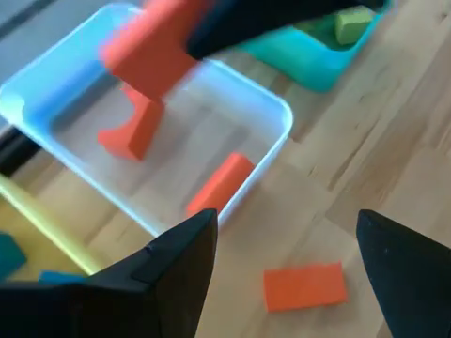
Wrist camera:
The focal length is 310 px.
Q1. Keeping the red-orange block at (305,285) where it is, which way must the red-orange arch at (132,132) be moved to reach it, right or left?
(a) right
(b) left
A1. (a)

Q2. Is the teal tray at (305,60) to be moved right or left in the image to line up with the gripper, which stays still?
(a) left
(b) right
A2. (a)

Q3. Judging by the photo, are the gripper fingertips left of the red-orange bar at (218,186) or right of it?
(a) right
(b) left
A3. (a)

Q4. Which way must the yellow-green block at (352,23) move to reach the red-orange arch at (132,132), left or right?
(a) right
(b) left
A4. (b)

